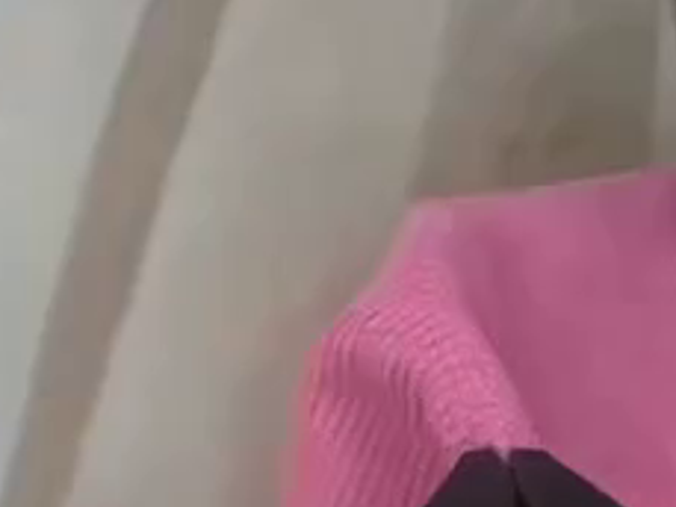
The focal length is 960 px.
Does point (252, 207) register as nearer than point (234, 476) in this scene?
No

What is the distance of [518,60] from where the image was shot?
0.664ft

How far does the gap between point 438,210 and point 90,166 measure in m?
0.063

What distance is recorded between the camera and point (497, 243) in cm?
17.4

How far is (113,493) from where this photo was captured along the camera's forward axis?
0.502 ft

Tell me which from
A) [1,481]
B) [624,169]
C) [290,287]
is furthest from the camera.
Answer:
[624,169]

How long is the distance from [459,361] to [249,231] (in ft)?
0.162

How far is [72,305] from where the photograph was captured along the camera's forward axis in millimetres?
166

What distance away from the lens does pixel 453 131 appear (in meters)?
0.192

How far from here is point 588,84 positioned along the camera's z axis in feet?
0.663

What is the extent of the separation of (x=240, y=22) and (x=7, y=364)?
8.2cm

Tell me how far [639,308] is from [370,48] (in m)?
0.075

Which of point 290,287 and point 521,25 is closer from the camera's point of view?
point 290,287

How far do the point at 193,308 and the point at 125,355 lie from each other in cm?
1.4

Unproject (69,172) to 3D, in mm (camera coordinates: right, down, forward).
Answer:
(-48, -14, 178)

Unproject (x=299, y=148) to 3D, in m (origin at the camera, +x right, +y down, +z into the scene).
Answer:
(-0.007, -0.020, 0.186)

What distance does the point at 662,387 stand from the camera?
0.167 metres

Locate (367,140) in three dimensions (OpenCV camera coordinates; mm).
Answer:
(6, -22, 189)

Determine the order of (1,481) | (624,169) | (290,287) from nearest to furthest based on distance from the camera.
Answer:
(1,481) → (290,287) → (624,169)

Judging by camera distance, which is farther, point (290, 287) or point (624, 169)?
point (624, 169)

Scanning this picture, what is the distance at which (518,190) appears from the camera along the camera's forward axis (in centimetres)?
18.8

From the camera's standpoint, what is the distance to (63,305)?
16.6 centimetres

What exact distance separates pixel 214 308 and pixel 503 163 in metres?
0.064
